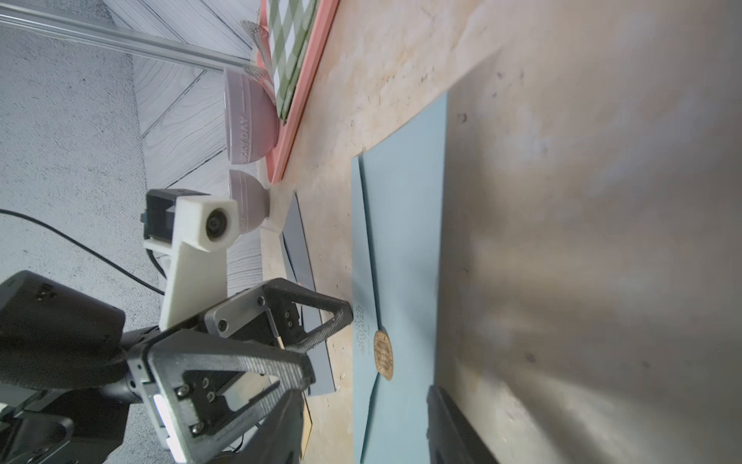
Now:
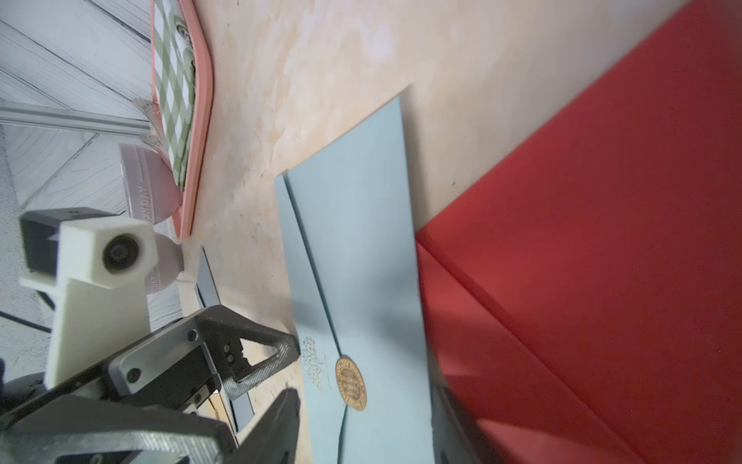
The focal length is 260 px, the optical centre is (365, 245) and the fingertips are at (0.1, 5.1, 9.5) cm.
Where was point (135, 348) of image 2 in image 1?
[222, 305]
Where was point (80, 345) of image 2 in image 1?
[185, 298]
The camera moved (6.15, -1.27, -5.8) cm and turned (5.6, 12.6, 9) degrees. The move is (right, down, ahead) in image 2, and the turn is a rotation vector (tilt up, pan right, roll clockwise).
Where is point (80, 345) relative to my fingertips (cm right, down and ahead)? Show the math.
Match in image 1: (185, 298)
Lens distortion: small, but non-square pixels can throw off triangulation
Depth by eye ≈ 12.7 cm
Right of the camera ≈ -13.9 cm
Down from the camera ≈ 4.5 cm
Offset = (right, down, depth) - fingertips = (-13.9, 4.5, 12.7) - (0.1, 5.1, 9.5) = (-14.0, -0.6, 3.2) cm
Between the fingers? no
